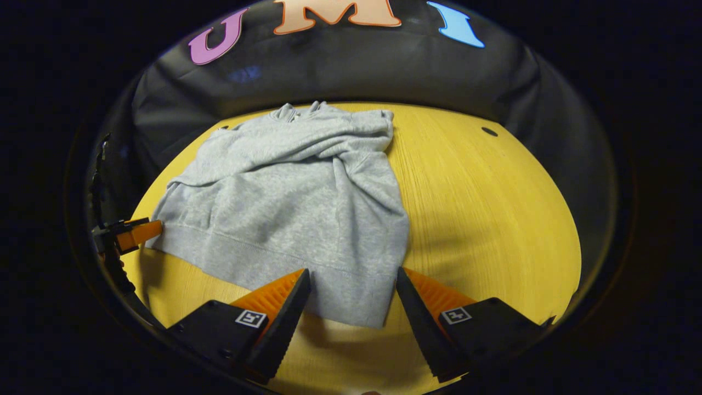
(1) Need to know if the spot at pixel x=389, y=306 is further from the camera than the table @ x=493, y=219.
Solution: no
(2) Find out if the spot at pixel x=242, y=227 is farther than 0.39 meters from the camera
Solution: no
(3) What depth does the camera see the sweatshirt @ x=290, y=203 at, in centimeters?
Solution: Roughly 20.0 centimeters.
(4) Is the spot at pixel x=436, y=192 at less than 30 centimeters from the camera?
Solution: yes
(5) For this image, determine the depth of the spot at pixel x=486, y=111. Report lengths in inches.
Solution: It's about 16.1 inches away.
